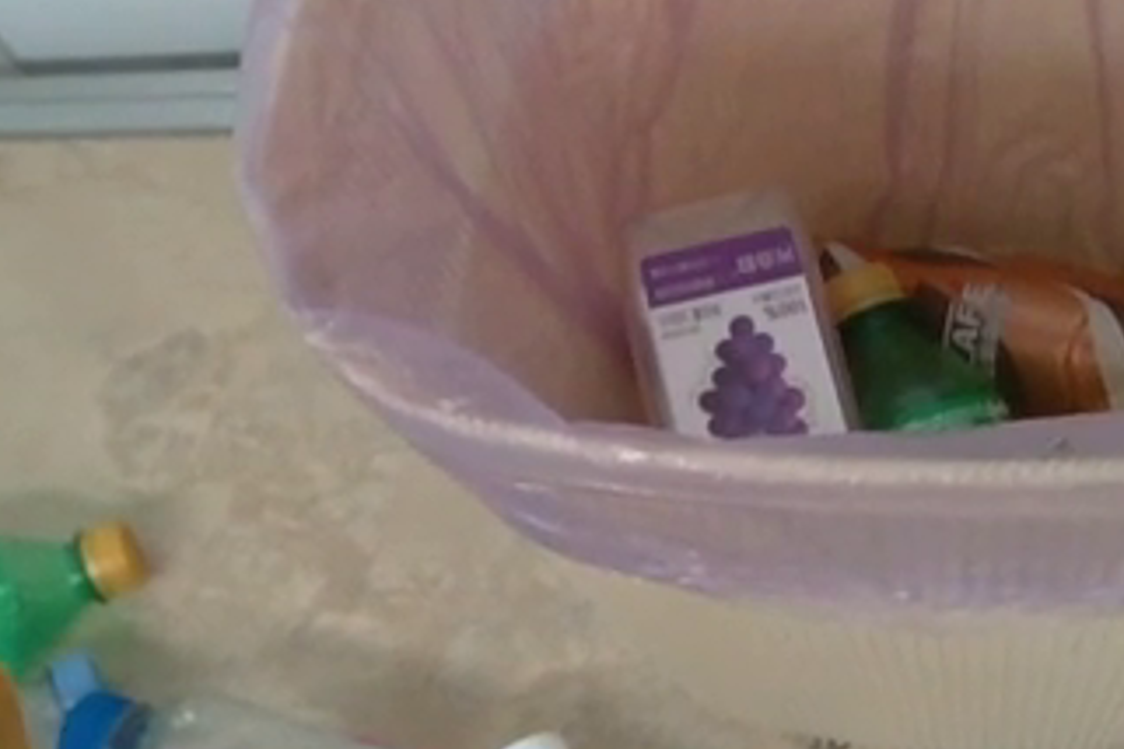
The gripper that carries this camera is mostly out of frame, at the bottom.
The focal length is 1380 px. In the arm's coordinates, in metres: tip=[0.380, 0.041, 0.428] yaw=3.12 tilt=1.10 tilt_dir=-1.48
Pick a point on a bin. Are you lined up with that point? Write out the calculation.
Bin: at (894, 516)
Spot straight below the gripper: below the picture
Offset right in the picture ≈ 0.021 m
Offset up in the picture ≈ 0.069 m
Picture right, in the arm's axes = (cos(yaw), sin(yaw)) = (cos(3.12), sin(3.12)) = (-1.000, 0.022)
Picture up, in the arm's axes = (-sin(yaw), cos(yaw)) = (-0.022, -1.000)
Move = offset right × picture right + offset up × picture up = 0.021 × (-1.000, 0.022) + 0.069 × (-0.022, -1.000) = (-0.023, -0.069) m
New position = tip + move = (0.380, 0.041) + (-0.023, -0.069) = (0.357, -0.028) m
Length of the move = √((-0.023)² + (-0.069)²) = 0.073 m
Lined up (within 0.02 m)? 0.073 ≥ 0.02, so no
